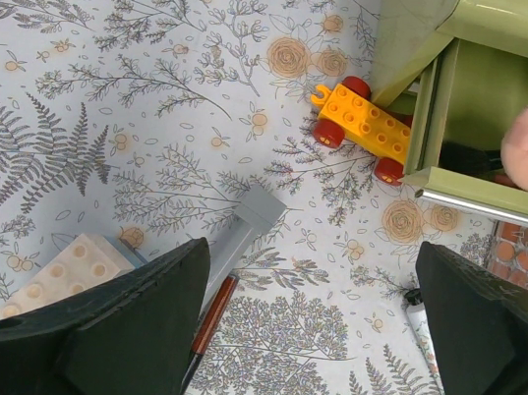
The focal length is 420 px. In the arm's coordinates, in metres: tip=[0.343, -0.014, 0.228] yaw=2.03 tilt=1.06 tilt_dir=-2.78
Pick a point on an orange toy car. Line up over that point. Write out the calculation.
Orange toy car: pixel (351, 120)
Going straight down, the gripper lands at: (269, 267)
Gap right in the image ≈ 0.063 m
Gap up in the image ≈ 0.123 m
Image right, in the arm's axes = (cos(yaw), sin(yaw)) = (cos(2.03), sin(2.03)) = (-0.443, 0.896)
Image up, in the arm's axes = (-sin(yaw), cos(yaw)) = (-0.896, -0.443)
Move = gap right × image right + gap up × image up = 0.063 × (-0.443, 0.896) + 0.123 × (-0.896, -0.443) = (-0.138, 0.002) m
Goal = tip + move = (0.343, -0.014) + (-0.138, 0.002) = (0.205, -0.012) m
Distance to move = √((-0.138)² + 0.002²) = 0.138 m
Lined up to begin with (within 0.02 m)? 0.138 ≥ 0.02, so no
